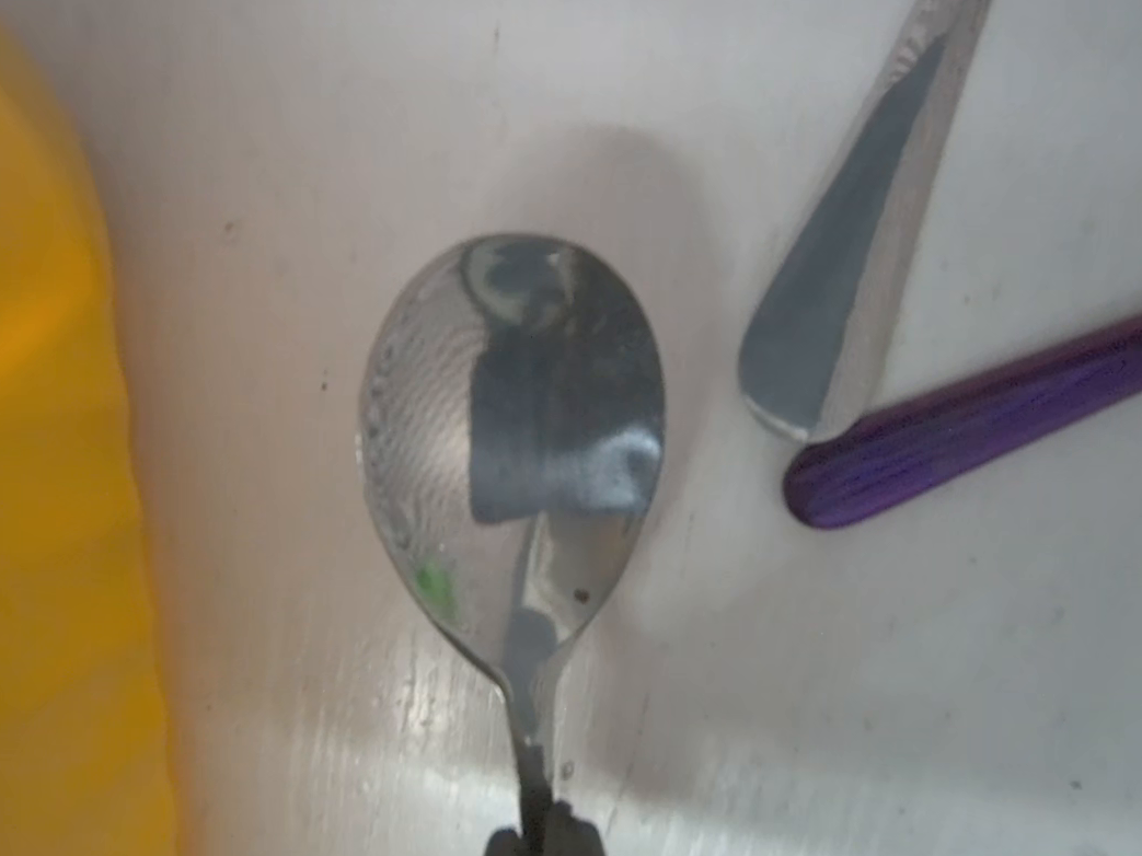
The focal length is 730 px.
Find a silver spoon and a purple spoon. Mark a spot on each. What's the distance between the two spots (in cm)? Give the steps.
Silver spoon: at (510, 438), depth ≈ 8.8 cm
Purple spoon: at (941, 434), depth ≈ 9.5 cm
Difference in the image plane ≈ 5.6 cm
Depth difference = 9.5 − 8.8 = 0.7 cm
Distance = √(difference in the image plane² + depth difference²) = √(5.6² + 0.7²) = 5.6 cm
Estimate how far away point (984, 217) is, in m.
0.091
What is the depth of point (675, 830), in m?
0.111
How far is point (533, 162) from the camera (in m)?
0.097
